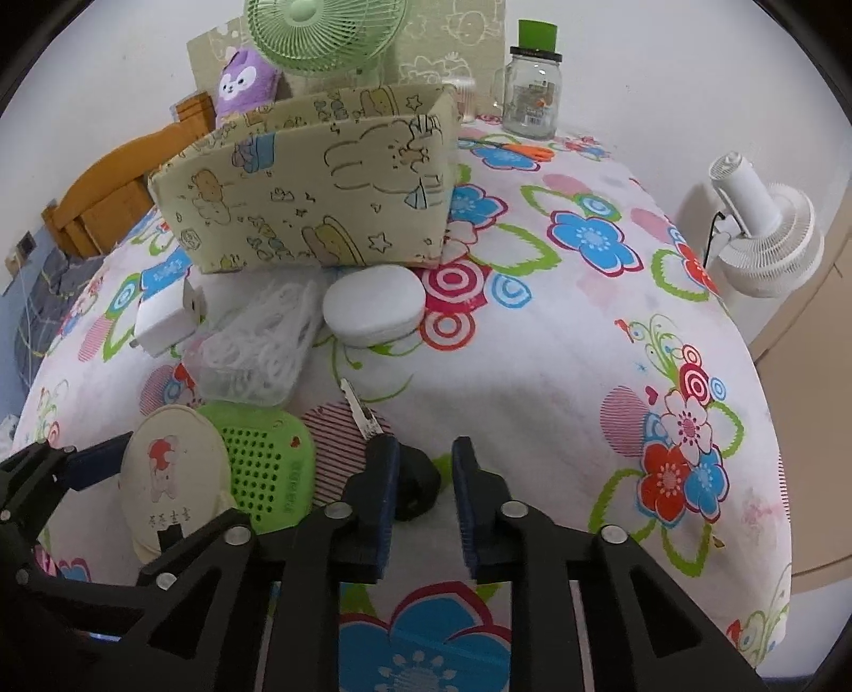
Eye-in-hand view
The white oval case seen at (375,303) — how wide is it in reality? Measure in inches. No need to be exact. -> Best guess: 2 inches.
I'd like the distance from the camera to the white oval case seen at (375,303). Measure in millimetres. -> It's about 167 millimetres away.
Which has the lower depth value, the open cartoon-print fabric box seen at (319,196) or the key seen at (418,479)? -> The key is nearer the lens.
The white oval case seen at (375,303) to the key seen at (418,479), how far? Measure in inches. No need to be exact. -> Close to 4 inches.
